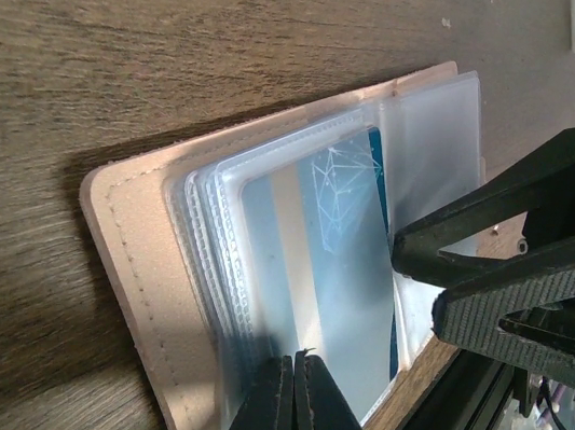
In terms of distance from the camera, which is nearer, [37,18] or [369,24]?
[37,18]

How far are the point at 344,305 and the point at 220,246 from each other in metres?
0.047

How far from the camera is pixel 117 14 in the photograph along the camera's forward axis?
72 mm

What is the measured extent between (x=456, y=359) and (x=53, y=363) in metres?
0.220

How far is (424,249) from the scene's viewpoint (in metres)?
0.134

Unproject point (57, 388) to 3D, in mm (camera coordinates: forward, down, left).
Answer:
(69, 29, 38)

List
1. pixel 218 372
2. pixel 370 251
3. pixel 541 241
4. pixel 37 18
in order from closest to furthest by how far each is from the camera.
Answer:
1. pixel 37 18
2. pixel 218 372
3. pixel 370 251
4. pixel 541 241

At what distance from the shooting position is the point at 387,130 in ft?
0.400

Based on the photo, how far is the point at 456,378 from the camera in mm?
233

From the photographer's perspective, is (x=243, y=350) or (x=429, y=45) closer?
(x=243, y=350)

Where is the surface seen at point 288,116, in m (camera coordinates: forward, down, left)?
(0.101, -0.023, 0.000)

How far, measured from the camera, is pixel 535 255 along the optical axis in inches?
4.01

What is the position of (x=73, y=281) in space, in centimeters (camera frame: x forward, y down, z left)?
(6.9, 1.1, 3.5)

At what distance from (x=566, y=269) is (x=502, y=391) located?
24.0 centimetres

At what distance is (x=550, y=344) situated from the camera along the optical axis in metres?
0.107

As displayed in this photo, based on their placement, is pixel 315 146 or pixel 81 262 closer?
pixel 81 262

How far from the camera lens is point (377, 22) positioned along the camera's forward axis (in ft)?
0.436

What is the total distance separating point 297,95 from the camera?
10.8 cm

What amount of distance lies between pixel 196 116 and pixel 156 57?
0.52 inches

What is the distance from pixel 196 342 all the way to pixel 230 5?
0.228 ft

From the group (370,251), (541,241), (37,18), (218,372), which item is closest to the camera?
(37,18)

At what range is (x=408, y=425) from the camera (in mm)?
192

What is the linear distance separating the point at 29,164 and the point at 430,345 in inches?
6.94
